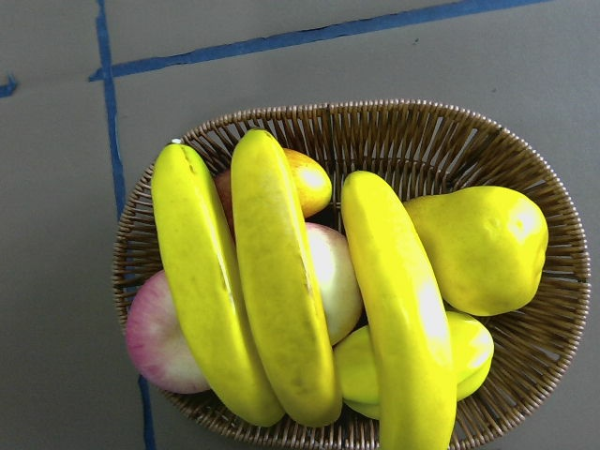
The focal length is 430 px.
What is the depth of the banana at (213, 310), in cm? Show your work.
Actual size ≈ 16.8 cm
Opposite edges: (165, 147), (247, 421)
Size in the image = √((247 - 165)² + (421 - 147)²) = 286 px
Distance = focal length · actual size / size in the image = 430 · 16.8 / 286 = 25.3 cm
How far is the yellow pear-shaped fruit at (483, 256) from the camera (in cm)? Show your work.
Actual size ≈ 7.5 cm
Opposite edges: (470, 187), (495, 314)
Size in the image = √((495 - 470)² + (314 - 187)²) = 129 px
Distance = focal length · actual size / size in the image = 430 · 7.5 / 129 = 25.0 cm
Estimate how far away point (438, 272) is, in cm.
25.4
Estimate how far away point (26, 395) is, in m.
0.384
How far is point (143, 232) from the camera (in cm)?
31.8
